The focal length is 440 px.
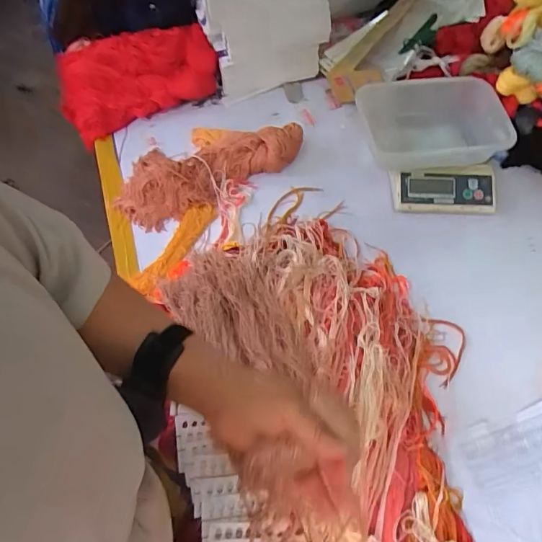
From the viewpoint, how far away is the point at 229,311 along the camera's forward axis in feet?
2.35

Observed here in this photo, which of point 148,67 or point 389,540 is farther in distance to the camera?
point 148,67

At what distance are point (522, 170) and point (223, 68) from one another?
27.94 inches

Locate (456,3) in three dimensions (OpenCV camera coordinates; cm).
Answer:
(43.6, -63.0, 103.6)

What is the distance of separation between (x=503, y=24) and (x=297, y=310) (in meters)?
0.74

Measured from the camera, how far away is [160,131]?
1034 mm

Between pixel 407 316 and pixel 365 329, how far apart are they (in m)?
0.10

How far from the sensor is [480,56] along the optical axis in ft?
3.21

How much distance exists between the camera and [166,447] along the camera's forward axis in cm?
66.6

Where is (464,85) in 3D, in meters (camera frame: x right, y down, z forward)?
(0.376, -0.360, 0.855)

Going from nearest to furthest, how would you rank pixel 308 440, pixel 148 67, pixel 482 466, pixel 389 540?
1. pixel 308 440
2. pixel 389 540
3. pixel 482 466
4. pixel 148 67

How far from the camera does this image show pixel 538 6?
0.85 m

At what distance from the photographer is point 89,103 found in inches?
40.16

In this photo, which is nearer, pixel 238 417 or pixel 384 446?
pixel 238 417

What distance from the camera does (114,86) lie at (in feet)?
3.31

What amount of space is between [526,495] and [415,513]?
0.19m

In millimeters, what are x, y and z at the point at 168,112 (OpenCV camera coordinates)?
(-237, -367, 1018)

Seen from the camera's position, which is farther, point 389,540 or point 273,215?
point 273,215

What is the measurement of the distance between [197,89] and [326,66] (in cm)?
31.6

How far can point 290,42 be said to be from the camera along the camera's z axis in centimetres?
98.6

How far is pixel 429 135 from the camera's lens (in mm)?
903

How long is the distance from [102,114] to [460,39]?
2.732 feet

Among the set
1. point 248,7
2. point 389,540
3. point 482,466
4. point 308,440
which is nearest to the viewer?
point 308,440
